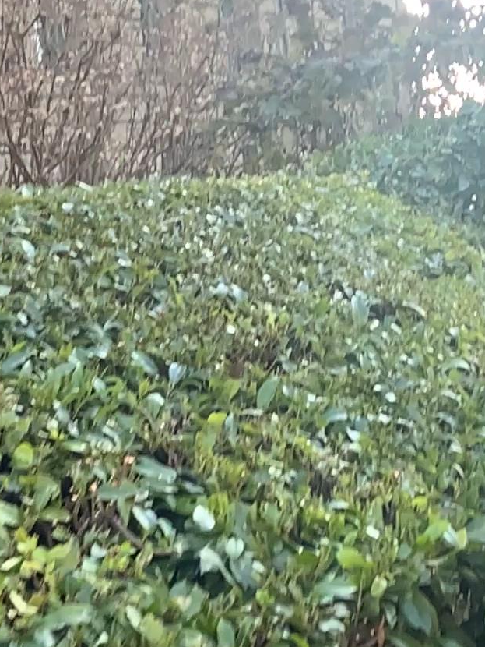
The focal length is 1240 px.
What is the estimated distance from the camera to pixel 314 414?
2.36 metres

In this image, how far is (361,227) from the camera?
364 centimetres

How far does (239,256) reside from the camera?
319 centimetres

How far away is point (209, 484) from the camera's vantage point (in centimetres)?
199

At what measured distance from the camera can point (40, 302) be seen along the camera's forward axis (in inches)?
98.3

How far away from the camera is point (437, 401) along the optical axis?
257 centimetres

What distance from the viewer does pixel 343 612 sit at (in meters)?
1.90

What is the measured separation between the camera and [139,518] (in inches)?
71.8
